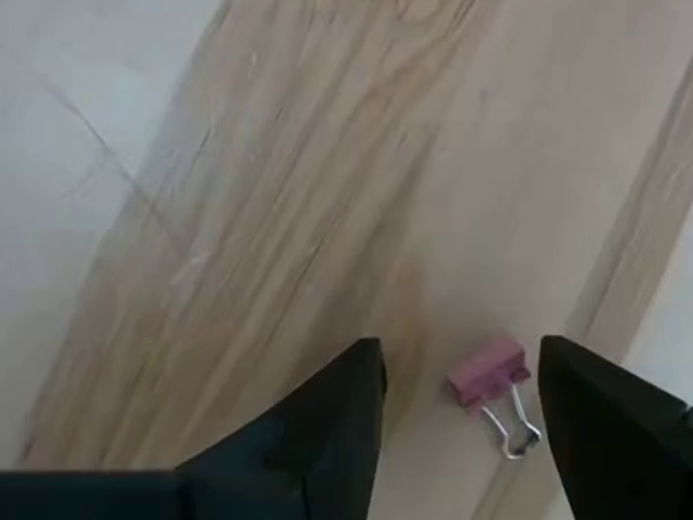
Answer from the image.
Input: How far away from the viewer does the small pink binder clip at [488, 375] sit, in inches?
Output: 4.3 in.
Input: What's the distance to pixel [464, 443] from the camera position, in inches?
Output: 4.3 in.
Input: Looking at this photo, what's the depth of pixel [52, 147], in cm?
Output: 10.0 cm.
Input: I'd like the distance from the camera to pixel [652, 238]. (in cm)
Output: 11.3 cm.
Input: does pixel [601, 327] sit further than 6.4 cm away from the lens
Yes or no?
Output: Yes.
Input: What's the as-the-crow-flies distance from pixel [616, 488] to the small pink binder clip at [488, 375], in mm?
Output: 40 mm.
